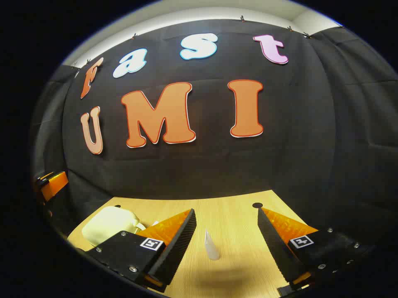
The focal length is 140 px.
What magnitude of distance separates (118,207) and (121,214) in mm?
374

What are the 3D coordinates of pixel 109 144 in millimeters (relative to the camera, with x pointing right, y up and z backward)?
(-510, 34, -629)

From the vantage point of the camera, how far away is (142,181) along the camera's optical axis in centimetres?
68.9

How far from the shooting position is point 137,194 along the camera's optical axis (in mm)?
724

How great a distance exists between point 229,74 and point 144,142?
0.54m

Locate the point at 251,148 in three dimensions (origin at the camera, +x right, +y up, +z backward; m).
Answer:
(0.253, 0.002, -0.611)

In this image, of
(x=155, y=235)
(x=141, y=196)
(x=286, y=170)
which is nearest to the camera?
(x=155, y=235)

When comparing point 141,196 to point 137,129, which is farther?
point 141,196

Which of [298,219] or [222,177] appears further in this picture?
[222,177]

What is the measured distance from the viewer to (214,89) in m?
0.54

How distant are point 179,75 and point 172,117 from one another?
23.0 centimetres

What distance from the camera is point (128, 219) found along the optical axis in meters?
0.37

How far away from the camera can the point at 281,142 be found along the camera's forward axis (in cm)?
59.4

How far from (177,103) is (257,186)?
64.6 cm

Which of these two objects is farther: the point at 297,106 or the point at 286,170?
the point at 286,170

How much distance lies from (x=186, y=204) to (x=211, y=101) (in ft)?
1.98

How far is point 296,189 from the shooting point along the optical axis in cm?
60.2

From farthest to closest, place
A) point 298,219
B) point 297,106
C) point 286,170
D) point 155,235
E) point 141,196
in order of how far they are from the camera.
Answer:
point 141,196 > point 286,170 > point 297,106 > point 298,219 > point 155,235

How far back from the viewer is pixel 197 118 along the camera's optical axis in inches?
22.70

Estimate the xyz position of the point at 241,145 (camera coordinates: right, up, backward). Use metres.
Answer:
(0.198, 0.020, -0.607)

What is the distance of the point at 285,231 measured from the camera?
0.232ft

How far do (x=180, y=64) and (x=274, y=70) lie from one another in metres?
0.47

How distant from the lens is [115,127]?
60.4 centimetres
